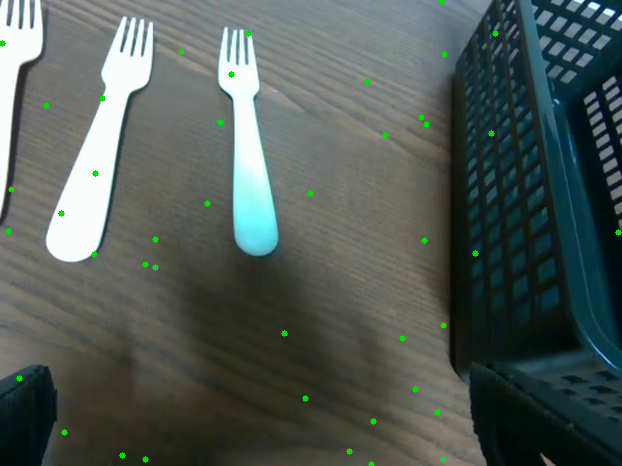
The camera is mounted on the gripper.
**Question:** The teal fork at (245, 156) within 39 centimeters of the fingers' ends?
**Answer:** Yes.

